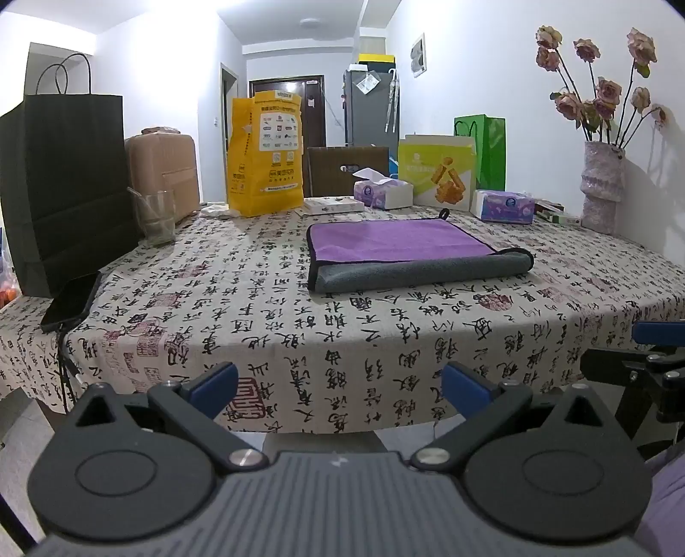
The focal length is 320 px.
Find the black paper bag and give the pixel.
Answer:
(64,184)

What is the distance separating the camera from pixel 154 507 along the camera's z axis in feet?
0.126

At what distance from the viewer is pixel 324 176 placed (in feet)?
4.748

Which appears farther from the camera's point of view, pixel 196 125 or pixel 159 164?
pixel 196 125

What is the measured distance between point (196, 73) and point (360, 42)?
81.53 inches

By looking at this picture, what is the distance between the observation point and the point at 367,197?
0.794m

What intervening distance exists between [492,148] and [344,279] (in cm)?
67.0

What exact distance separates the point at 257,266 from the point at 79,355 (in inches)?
10.14

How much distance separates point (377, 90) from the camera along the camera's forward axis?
2.876m

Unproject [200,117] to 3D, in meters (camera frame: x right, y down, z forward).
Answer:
(-1.327, -1.593, 2.524)

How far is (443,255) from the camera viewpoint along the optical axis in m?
0.437

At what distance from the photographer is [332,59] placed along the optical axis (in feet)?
13.058

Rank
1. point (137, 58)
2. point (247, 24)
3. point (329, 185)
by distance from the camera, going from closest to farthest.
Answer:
point (329, 185) < point (137, 58) < point (247, 24)

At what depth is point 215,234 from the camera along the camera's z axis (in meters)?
0.593

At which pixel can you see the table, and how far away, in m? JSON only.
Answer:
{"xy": [128, 279], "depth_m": 0.396}

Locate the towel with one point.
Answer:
(410, 253)

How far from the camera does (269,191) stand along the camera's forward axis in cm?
72.5

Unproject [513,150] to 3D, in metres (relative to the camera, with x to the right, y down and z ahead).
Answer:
(0.760, -0.594, 1.174)

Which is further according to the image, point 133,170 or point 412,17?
point 412,17

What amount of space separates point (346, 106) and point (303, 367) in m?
3.329
